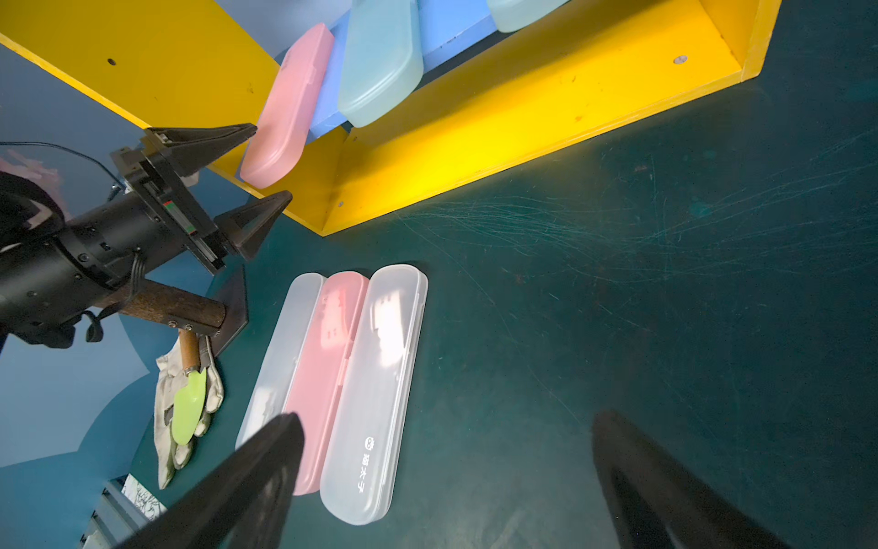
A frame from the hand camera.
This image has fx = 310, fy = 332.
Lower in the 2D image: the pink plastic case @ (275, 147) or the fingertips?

The fingertips are lower in the 2D image.

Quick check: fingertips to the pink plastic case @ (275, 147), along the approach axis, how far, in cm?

The axial distance from the jaws to the pink plastic case @ (275, 147) is 24.0 cm.

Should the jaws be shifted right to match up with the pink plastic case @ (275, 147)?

No.

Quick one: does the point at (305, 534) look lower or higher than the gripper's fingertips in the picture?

The point at (305, 534) is lower in the picture.

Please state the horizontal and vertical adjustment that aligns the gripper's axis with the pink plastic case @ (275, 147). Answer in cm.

Aligning the claw with the pink plastic case @ (275, 147) in the tool frame takes 15.7 cm to the left and 4.5 cm up.

